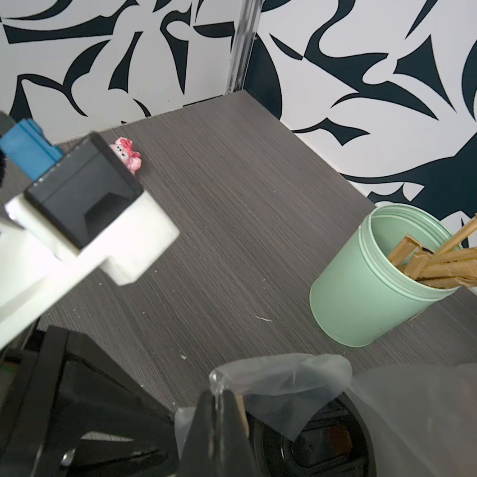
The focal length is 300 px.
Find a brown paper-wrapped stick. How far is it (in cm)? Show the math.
Position in the image: (409, 243)
Edge pixels: (391, 263), (415, 239)
Size in the image = sqrt((415 - 391)^2 + (263 - 239)^2) = 34 px
Actual size ≈ 3.3 cm
Depth = focal length * actual size / size in the image = 300 * 3.3 / 34 = 29.1 cm
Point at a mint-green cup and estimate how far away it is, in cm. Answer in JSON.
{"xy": [364, 295], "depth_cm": 33.3}
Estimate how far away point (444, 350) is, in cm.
42.8
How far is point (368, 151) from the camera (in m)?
0.585
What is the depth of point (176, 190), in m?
0.511
